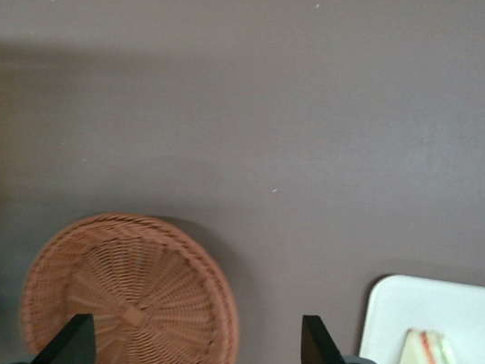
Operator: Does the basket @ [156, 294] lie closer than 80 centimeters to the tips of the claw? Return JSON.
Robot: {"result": true}
